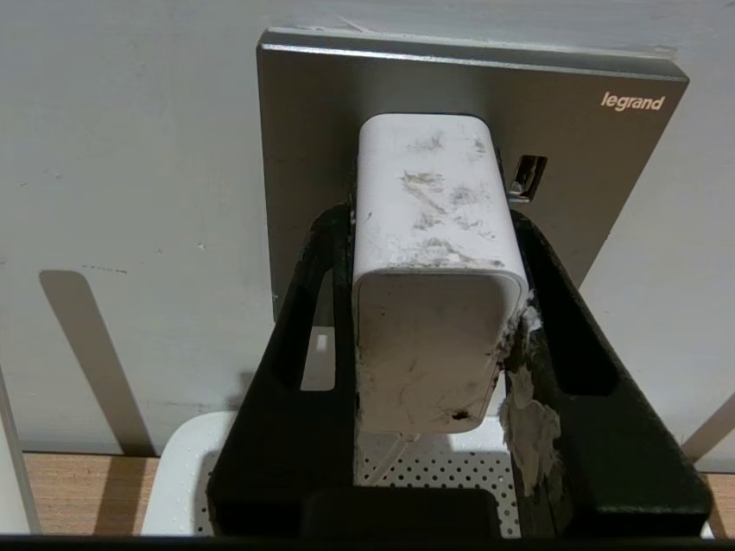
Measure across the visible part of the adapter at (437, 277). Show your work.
True size: about 2.8 cm
Opposite edges: (352, 282), (525, 272)
Size in the image = sqrt((525 - 352)^2 + (282 - 272)^2) = 173 px
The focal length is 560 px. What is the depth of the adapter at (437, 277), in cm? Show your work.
Depth = focal length * true size / size in the image = 560 * 2.8 / 173 = 9.1 cm
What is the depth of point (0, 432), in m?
0.122
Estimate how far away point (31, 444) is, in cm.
24.1
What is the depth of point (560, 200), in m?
0.137
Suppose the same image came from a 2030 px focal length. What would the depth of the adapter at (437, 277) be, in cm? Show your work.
Depth = focal length * true size / size in the image = 2030 * 2.8 / 173 = 32.9 cm
